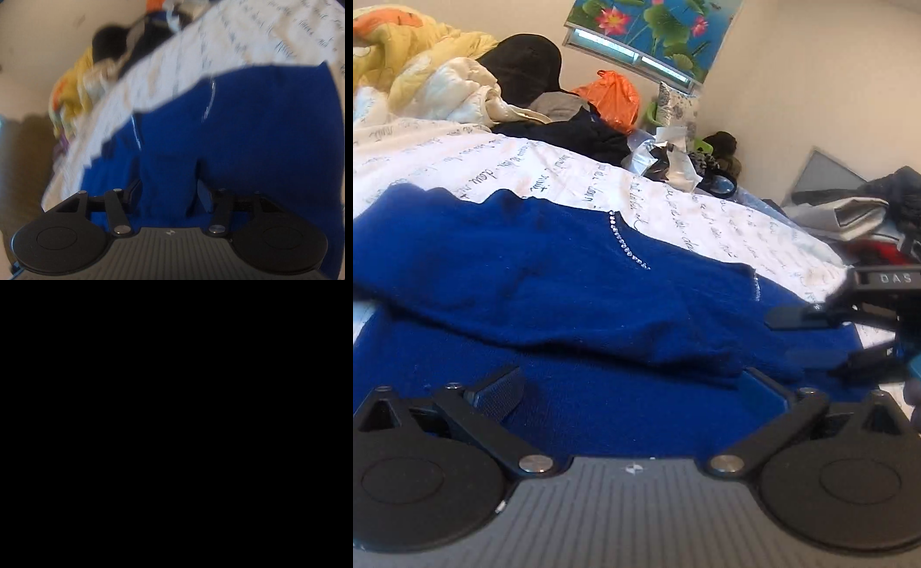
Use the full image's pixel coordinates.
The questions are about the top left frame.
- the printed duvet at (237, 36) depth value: 9.0in
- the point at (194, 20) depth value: 17.4in
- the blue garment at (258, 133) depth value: 5.5in
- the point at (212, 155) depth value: 6.6in
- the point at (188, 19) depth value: 18.2in
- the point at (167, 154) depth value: 8.4in
